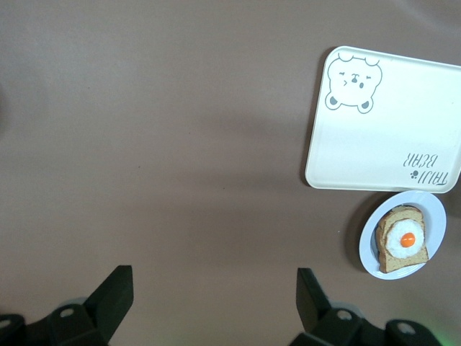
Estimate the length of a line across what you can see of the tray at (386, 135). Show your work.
Real size ≈ 26.8 cm
Edge pixels: (379, 190), (402, 57)
Size in pixels = √((402 - 379)² + (190 - 57)²) = 135 px
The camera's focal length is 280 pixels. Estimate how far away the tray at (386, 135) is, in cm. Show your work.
Depth = focal length · real size / size in pixels = 280 · 26.8 / 135 = 55.6 cm
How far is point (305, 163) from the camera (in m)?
0.55
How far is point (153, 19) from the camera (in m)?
0.43
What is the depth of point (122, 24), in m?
0.42
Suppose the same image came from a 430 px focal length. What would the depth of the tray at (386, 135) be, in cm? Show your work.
Depth = focal length · real size / size in pixels = 430 · 26.8 / 135 = 85.4 cm
